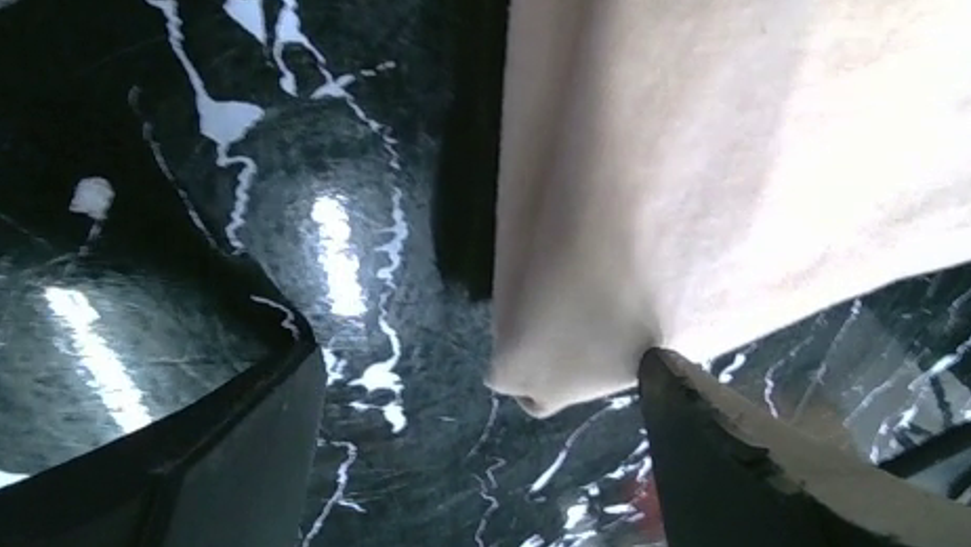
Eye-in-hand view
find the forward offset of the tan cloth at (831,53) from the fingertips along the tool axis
~0.032 m.
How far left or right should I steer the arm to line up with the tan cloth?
0.059 m to the right.
